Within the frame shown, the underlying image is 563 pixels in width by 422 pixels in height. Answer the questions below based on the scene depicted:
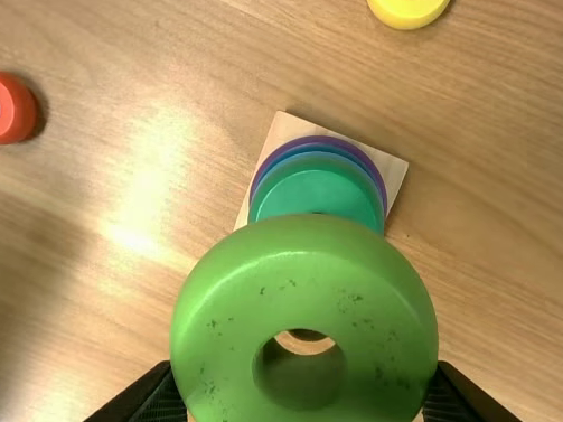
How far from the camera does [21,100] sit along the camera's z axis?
0.886 ft

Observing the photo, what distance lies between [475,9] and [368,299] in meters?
0.239

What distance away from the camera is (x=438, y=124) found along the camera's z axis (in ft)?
0.863

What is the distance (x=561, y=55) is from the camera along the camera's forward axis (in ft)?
0.817

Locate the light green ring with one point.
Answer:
(218, 327)

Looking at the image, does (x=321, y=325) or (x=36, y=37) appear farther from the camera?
(x=36, y=37)

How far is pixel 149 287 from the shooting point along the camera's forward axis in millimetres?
301

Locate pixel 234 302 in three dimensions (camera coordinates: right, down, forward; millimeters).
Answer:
(-8, 17, 78)

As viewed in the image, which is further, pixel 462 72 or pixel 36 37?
pixel 36 37

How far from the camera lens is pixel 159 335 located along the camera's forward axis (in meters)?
0.307

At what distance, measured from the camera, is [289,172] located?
0.180m

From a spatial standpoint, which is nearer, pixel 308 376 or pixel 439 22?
pixel 308 376

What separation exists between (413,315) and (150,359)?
0.275 meters

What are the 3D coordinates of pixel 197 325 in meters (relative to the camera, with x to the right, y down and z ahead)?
(-0.015, 0.021, 0.080)

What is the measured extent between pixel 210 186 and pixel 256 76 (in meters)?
0.074

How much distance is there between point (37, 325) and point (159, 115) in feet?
0.575

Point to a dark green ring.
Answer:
[319,195]

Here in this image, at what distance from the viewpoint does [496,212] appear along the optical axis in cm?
26.9

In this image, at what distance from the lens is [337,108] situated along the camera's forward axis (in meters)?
0.267
